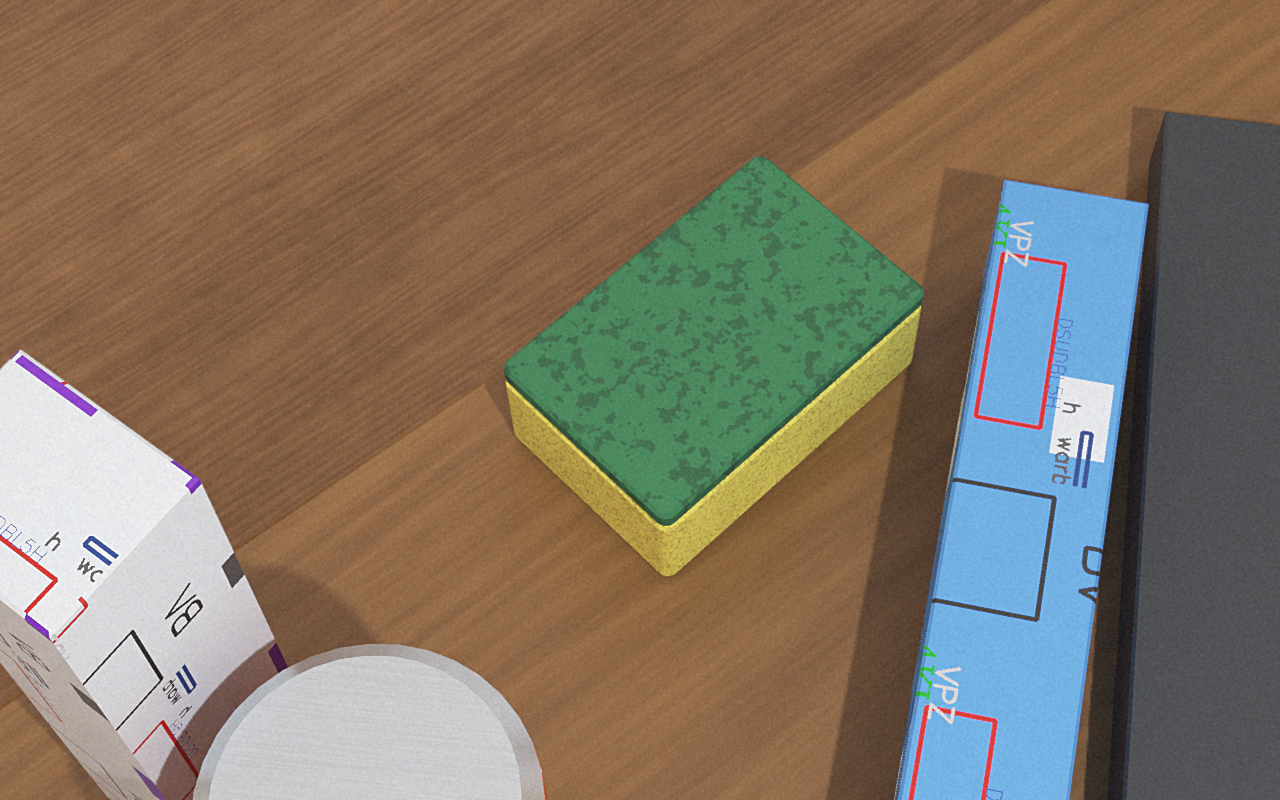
By how much does the camera's distance to the spot at pixel (463, 161) exceed its distance to the spot at pixel (998, 632)? Give it in millimetres. 1100 mm.
By how much does the camera's distance to the sponge at (713, 362) exceed its distance to the box at (118, 592)? Give it in millimetres. 161 mm.
By how much does the camera's distance to the spot at pixel (336, 73) exceed its distance to the spot at pixel (50, 740)? Give it in millimetres. 1098 mm.
